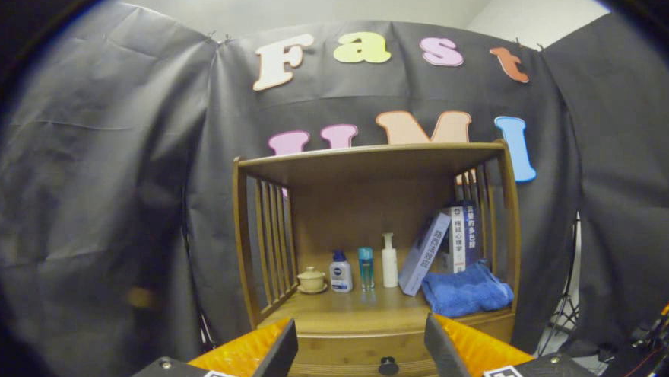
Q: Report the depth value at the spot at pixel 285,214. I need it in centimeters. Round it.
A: 80 centimeters
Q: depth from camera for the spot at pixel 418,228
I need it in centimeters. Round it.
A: 76 centimeters
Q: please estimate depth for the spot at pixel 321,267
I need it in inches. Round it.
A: 31 inches
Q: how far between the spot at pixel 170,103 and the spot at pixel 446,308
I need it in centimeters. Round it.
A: 112 centimeters
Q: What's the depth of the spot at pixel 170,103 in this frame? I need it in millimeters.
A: 735 millimeters
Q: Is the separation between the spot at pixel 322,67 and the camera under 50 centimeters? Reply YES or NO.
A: NO
